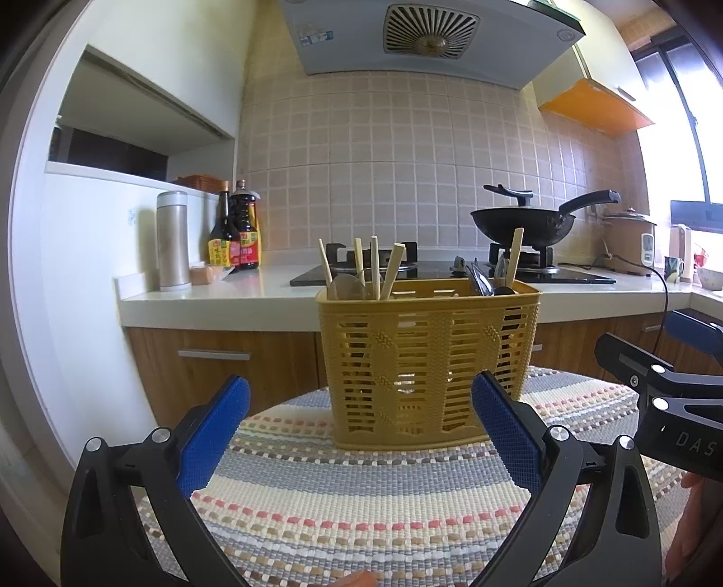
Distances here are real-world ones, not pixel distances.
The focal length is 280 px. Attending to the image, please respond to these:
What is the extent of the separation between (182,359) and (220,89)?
869mm

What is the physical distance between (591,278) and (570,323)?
19.8 centimetres

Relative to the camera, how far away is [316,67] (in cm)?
75.2

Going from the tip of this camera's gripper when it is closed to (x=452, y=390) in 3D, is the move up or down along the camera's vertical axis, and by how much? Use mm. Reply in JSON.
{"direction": "down", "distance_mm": 40}

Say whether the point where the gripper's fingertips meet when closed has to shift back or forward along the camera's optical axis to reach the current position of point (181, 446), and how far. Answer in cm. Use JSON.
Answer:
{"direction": "back", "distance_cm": 7.0}

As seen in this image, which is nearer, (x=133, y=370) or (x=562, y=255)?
(x=133, y=370)

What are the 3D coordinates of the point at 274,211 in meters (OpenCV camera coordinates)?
(-0.308, -0.313, 0.920)

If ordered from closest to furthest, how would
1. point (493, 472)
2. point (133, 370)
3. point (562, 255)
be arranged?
point (493, 472)
point (133, 370)
point (562, 255)

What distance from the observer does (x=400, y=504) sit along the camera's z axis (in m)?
0.17

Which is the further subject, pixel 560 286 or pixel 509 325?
pixel 560 286

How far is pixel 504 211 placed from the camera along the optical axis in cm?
57.0

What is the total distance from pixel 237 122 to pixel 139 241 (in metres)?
0.67

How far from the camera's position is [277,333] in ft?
1.26

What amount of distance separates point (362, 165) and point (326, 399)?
2.676 feet

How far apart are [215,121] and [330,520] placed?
40.03 inches

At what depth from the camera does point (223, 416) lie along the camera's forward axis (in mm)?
86

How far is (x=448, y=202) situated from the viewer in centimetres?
90.3

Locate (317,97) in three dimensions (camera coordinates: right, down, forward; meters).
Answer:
(-0.163, -0.752, 0.824)

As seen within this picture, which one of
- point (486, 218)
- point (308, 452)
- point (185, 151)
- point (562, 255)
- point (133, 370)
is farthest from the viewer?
point (562, 255)

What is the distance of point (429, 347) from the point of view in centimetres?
20.2

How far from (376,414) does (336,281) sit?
0.12 m

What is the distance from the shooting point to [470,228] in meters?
0.92

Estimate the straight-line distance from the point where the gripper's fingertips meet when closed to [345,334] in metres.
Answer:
0.08

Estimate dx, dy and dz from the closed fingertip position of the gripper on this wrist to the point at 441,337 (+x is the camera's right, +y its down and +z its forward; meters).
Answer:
(0.060, -0.007, 0.069)

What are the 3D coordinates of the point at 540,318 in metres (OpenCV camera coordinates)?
(0.279, 0.030, 0.368)

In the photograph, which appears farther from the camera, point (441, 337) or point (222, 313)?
point (222, 313)

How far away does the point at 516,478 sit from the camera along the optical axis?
0.06 metres
